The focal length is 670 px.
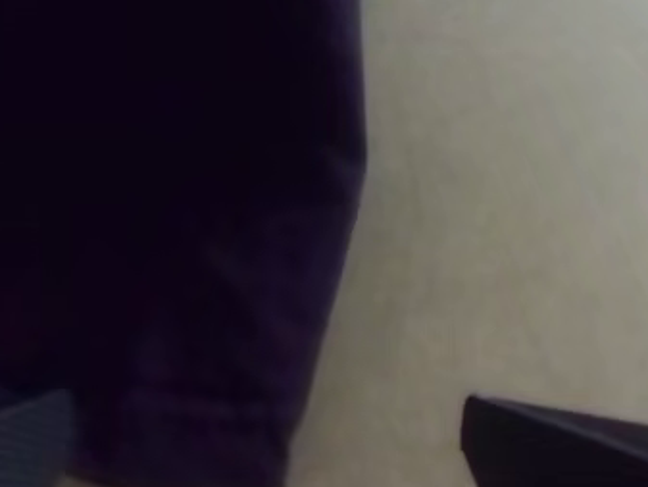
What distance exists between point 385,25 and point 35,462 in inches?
6.75

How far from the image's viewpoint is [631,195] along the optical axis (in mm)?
155

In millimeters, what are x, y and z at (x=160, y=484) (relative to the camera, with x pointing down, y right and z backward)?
(54, -36, -139)

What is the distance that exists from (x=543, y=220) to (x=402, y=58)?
72 millimetres

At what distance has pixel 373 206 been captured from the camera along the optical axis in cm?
17.4

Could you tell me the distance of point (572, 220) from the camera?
6.16 inches

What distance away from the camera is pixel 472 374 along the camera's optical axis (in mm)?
144

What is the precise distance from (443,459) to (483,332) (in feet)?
0.101

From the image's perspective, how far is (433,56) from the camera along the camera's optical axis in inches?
7.74

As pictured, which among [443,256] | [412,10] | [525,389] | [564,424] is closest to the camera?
[564,424]

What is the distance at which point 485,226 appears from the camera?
0.162 m

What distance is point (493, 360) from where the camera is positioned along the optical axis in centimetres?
14.4

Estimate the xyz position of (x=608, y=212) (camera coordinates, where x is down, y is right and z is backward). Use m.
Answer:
(-0.008, 0.071, -0.155)

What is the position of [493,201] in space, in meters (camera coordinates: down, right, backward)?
(-0.011, 0.043, -0.165)

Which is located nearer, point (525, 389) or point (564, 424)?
point (564, 424)

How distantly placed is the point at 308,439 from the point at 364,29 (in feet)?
0.433

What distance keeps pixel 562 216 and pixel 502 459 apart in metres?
0.080

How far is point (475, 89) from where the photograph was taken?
186mm

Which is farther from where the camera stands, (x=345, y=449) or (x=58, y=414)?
(x=345, y=449)

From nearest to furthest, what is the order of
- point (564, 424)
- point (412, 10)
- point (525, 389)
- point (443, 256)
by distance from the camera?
1. point (564, 424)
2. point (525, 389)
3. point (443, 256)
4. point (412, 10)

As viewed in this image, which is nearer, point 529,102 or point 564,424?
point 564,424

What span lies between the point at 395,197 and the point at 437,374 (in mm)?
50

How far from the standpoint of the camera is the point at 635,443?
69 mm
